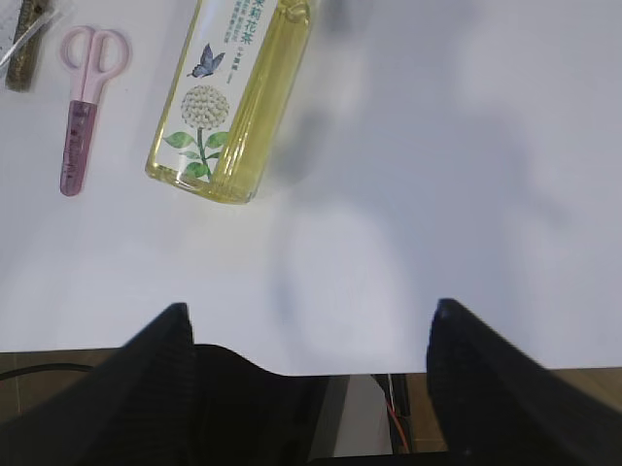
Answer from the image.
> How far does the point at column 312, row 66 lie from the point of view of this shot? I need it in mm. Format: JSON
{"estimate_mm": 323}
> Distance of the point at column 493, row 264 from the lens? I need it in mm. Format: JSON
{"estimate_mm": 304}
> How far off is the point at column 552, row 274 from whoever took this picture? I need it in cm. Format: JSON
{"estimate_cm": 29.8}
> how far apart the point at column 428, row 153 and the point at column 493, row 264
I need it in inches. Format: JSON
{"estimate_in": 3.2}
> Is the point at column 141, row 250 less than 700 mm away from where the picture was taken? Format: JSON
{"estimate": true}
